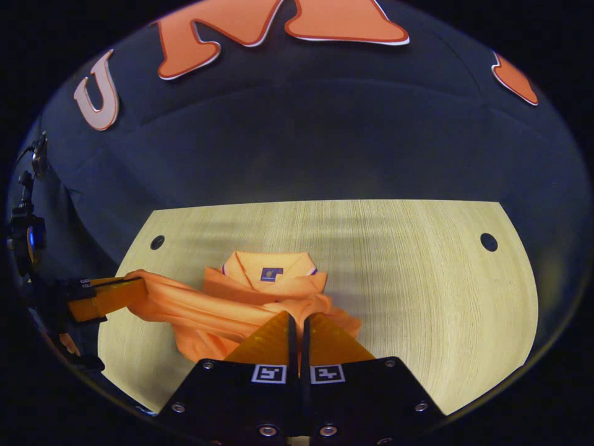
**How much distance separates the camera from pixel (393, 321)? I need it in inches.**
9.9

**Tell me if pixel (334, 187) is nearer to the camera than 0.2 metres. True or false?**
False

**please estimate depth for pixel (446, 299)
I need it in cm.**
25.1

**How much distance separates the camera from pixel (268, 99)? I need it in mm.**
251

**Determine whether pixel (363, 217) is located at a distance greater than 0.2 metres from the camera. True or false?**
True

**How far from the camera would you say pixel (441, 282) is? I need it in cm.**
27.7

